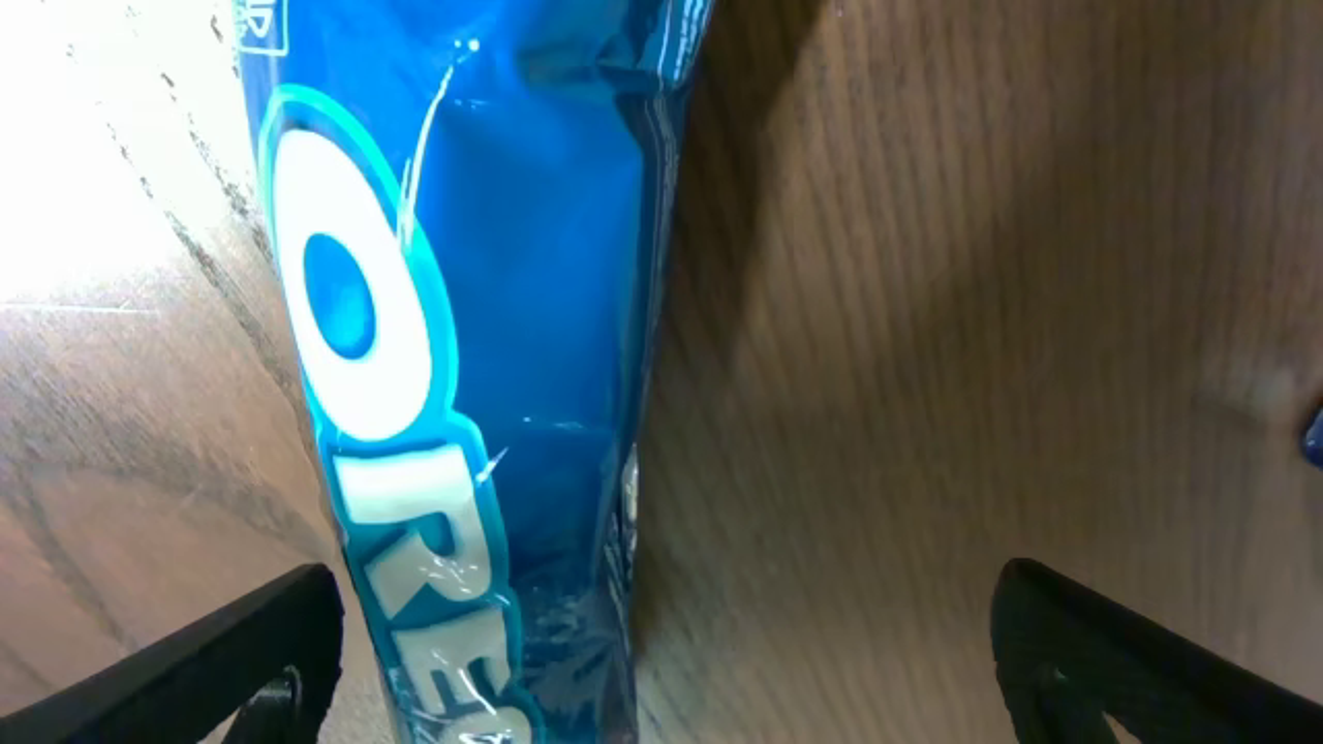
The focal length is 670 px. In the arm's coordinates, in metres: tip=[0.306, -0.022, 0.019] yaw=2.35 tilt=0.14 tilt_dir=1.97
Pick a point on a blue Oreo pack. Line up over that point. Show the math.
Blue Oreo pack: at (466, 122)
Going straight down, the gripper lands at: (632, 472)
Error right in the image ≈ -0.017 m
Error up in the image ≈ 0.066 m
Image right, in the arm's axes = (cos(yaw), sin(yaw)) = (cos(2.35), sin(2.35)) = (-0.703, 0.711)
Image up, in the arm's axes = (-sin(yaw), cos(yaw)) = (-0.711, -0.703)
Move = error right × image right + error up × image up = -0.017 × (-0.703, 0.711) + 0.066 × (-0.711, -0.703) = (-0.035, -0.058) m
New position = tip + move = (0.306, -0.022) + (-0.035, -0.058) = (0.271, -0.080) m
Distance to move = √((-0.035)² + (-0.058)²) = 0.068 m
Lined up already (within 0.02 m)? 0.068 ≥ 0.02, so no
